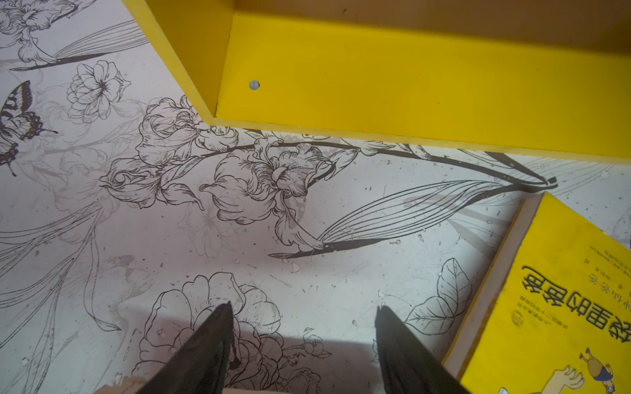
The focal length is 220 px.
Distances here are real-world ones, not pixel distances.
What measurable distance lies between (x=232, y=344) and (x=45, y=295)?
14.8 centimetres

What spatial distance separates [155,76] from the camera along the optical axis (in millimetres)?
219

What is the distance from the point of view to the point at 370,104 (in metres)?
0.208

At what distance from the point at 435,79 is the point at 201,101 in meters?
0.217

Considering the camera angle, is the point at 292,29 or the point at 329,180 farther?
the point at 292,29

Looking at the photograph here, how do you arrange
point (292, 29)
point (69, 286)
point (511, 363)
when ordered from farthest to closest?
point (292, 29) > point (69, 286) > point (511, 363)

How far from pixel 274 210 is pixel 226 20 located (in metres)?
0.172

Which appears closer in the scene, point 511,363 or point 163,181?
point 511,363

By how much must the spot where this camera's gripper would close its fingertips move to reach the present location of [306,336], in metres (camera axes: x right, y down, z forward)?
(0.003, 0.053, 0.076)

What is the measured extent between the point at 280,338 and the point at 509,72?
31.7 cm

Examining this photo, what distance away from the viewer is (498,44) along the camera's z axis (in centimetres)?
22.9

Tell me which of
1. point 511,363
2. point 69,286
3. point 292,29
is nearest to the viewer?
point 511,363

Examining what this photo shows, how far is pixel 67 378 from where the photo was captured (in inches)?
6.19

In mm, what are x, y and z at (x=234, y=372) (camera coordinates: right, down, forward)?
(-50, 124, 162)

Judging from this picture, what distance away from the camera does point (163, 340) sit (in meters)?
0.165

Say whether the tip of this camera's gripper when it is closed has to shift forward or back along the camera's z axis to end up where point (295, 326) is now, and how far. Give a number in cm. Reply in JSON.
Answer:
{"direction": "forward", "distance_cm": 7.7}

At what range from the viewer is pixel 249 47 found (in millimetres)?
216

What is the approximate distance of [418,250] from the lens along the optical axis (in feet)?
0.620

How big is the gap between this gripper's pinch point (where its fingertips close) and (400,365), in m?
0.039

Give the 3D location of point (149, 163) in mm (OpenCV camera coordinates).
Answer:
(-137, -25, 198)

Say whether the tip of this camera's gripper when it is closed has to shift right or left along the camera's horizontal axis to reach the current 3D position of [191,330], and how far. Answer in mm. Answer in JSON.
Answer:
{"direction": "left", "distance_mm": 83}

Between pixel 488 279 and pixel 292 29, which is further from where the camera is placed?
pixel 292 29

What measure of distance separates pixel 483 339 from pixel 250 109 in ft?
0.788

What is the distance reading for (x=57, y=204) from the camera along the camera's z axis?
0.610 feet

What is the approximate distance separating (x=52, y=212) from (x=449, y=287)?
0.336 m

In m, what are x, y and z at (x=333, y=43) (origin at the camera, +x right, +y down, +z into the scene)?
(0.030, -0.139, 0.221)

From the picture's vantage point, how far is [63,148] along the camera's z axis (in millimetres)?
198
